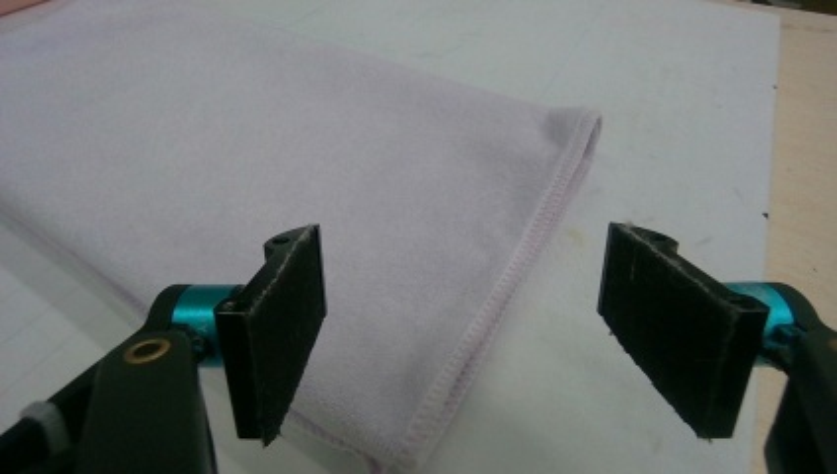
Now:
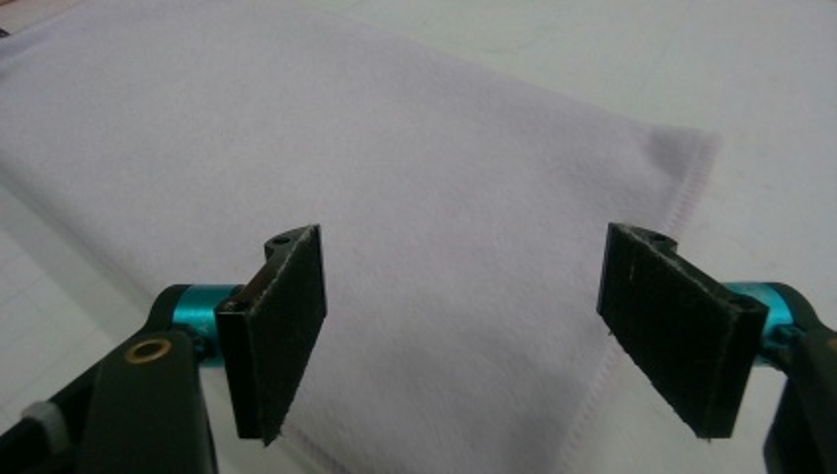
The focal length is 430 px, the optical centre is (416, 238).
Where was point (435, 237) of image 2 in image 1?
[356, 208]
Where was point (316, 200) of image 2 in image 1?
[253, 185]
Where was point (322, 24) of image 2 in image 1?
[262, 37]
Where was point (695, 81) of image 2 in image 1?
[588, 70]
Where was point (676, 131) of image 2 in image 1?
[568, 111]
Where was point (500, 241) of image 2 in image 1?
[411, 207]
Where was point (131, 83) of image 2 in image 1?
[81, 96]
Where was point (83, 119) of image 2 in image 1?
[36, 129]
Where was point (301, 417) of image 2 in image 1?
hidden
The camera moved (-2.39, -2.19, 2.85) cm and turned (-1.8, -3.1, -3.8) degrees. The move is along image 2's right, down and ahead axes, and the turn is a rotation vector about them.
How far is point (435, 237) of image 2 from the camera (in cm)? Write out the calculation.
Match in image 1: (356, 208)
Lens distortion: small
With the camera's turn undone = (356, 208) rotated by (1.8, 3.1, 3.8) degrees = (382, 191)
Parallax in x = 382 - 435 = -53 px
Pixels from centre = 382 - 416 = -34 px
Depth = (focal length * move right - pixels from centre * move ahead) / parallax = (430 * (-2.39) - (-34) * 2.85) / (-53) = (-1027.7 - (-96.9)) / (-53) = -930.8 / (-53) = 17.6 cm
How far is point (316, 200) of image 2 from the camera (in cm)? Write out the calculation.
Match in image 1: (253, 185)
Lens distortion: small
With the camera's turn undone = (253, 185) rotated by (1.8, 3.1, 3.8) degrees = (283, 163)
Parallax in y = 163 - 200 = -37 px
Pixels from centre = 163 - 238 = -75 px
Depth = (focal length * move down - pixels from centre * move ahead) / parallax = (430 * (-2.19) - (-75) * 2.85) / (-37) = (-941.7 - (-213.75)) / (-37) = -727.95 / (-37) = 19.7 cm
